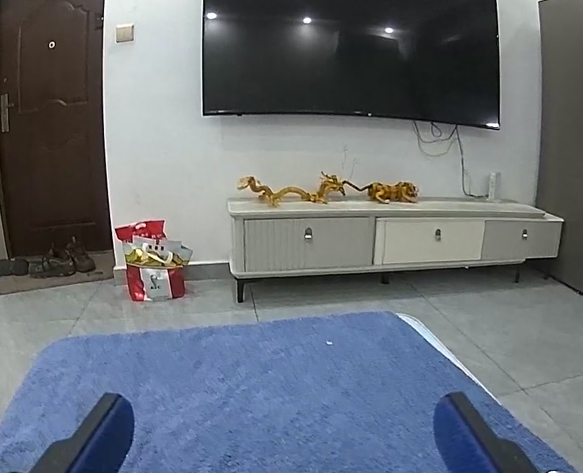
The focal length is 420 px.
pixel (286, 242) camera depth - 1.8 m
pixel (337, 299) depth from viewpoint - 1.9 m
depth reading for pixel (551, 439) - 0.9 m
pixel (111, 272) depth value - 2.2 m
